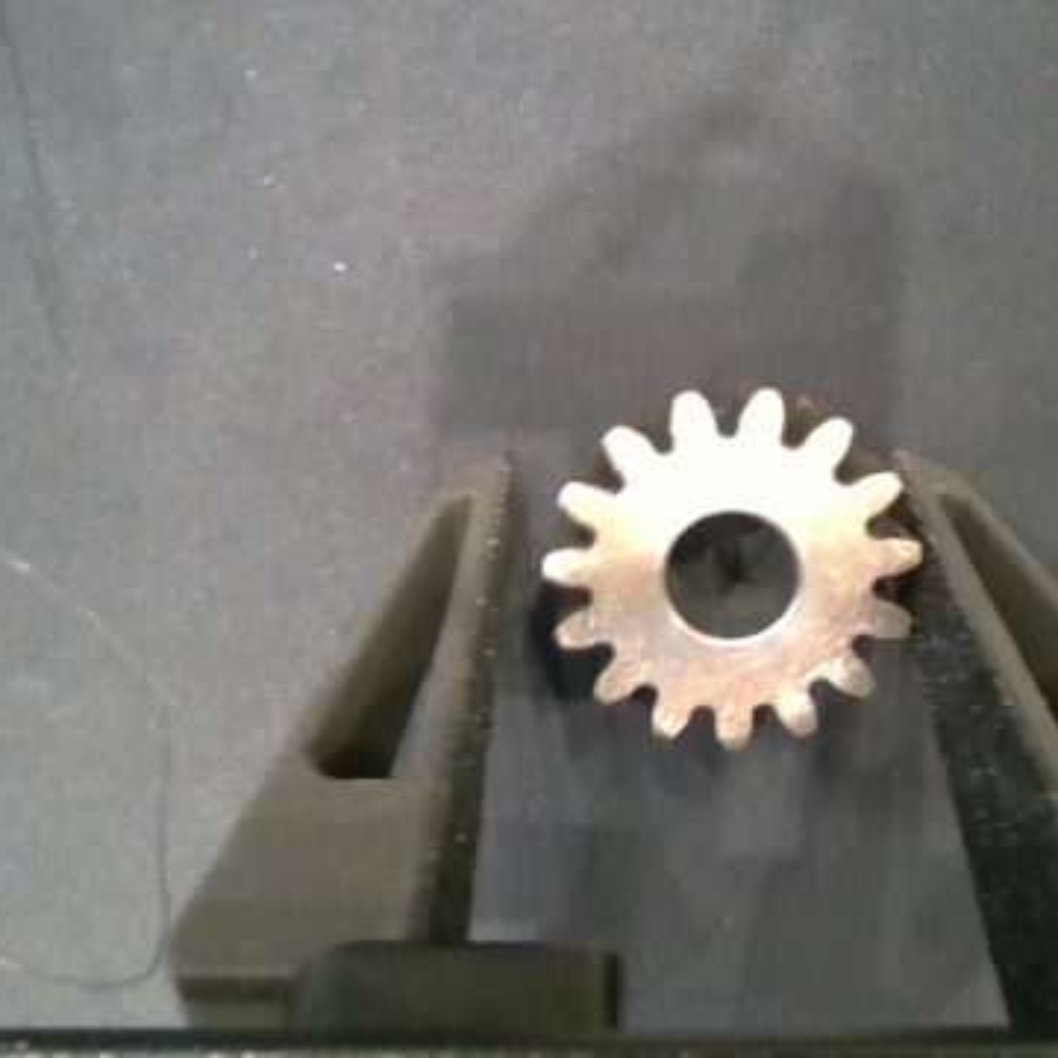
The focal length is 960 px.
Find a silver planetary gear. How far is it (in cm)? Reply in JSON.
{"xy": [721, 474], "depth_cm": 11.1}
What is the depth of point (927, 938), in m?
0.144
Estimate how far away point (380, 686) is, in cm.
8.6
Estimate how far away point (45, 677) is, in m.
0.142
